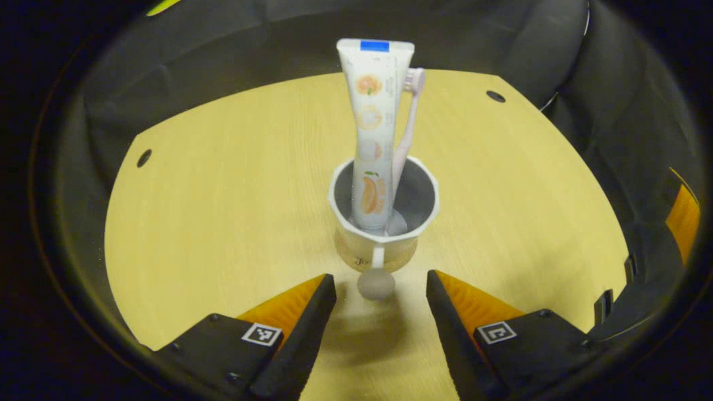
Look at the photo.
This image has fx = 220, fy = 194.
the wooden desktop at (212, 210) z distance from camera: 10 inches.
sensor-to-pixel (356, 324) distance: 8 inches.
pixel (498, 249) z-depth: 9 inches.
camera-to-pixel (518, 100) distance: 16 inches.
